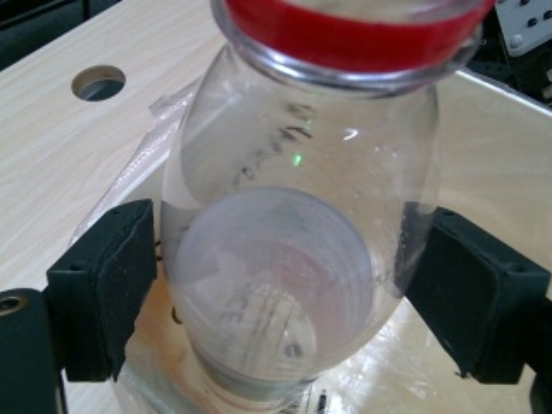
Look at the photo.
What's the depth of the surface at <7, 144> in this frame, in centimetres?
29.2

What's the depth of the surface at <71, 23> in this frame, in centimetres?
131.2

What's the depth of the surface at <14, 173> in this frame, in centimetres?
27.8

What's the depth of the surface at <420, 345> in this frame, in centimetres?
23.4

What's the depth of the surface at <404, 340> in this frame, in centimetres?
23.4

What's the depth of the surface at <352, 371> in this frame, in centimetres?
22.2

